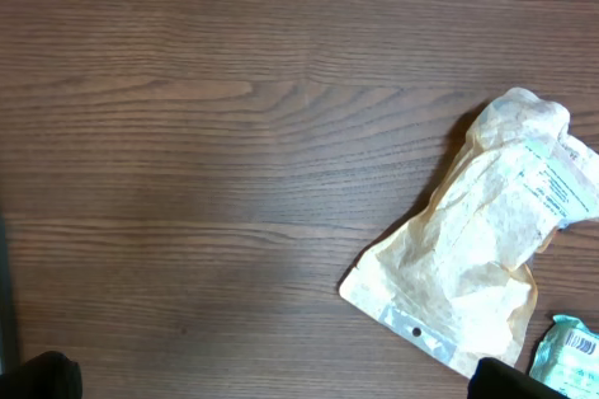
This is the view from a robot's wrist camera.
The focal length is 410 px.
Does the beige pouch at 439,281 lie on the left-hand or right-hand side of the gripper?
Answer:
Right.
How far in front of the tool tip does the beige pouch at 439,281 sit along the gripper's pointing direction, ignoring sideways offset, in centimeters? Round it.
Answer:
Approximately 21 centimeters.
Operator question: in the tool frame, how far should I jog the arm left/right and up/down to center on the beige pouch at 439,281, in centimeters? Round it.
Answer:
Right: 14 centimeters, down: 11 centimeters.
